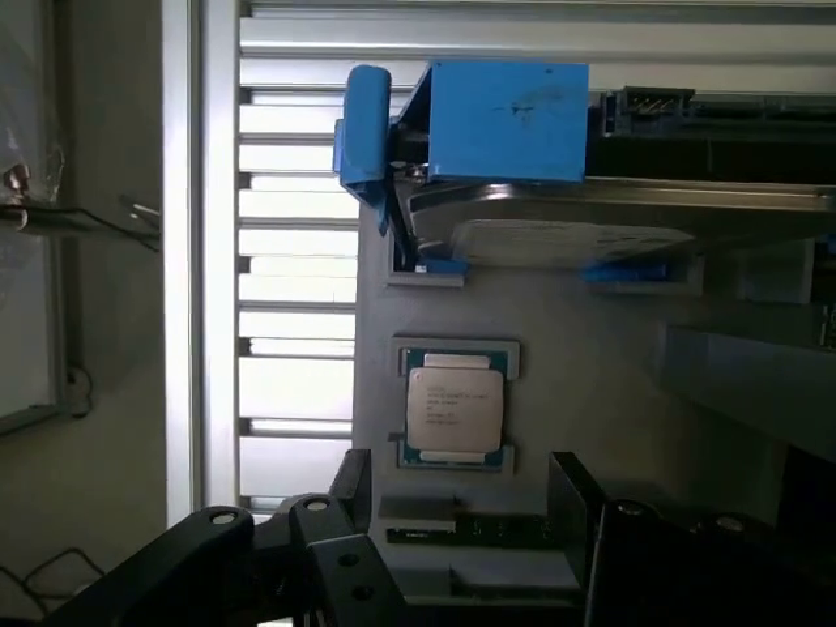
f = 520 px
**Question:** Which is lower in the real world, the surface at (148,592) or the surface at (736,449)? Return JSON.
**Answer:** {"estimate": "surface at (736,449)"}

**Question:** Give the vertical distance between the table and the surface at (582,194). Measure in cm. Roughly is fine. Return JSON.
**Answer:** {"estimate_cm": 15}

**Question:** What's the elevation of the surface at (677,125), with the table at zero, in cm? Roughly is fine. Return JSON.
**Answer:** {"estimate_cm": 15}

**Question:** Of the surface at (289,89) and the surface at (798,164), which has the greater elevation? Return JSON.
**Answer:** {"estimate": "surface at (798,164)"}

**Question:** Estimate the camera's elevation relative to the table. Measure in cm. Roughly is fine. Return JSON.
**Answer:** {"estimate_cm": 24}

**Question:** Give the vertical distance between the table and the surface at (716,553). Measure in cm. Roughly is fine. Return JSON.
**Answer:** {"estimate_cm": 15}

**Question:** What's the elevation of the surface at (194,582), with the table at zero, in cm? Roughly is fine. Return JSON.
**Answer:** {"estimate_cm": 16}

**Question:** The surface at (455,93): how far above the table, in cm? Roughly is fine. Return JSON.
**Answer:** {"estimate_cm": 16}

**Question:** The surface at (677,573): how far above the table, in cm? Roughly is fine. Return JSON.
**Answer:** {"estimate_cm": 15}

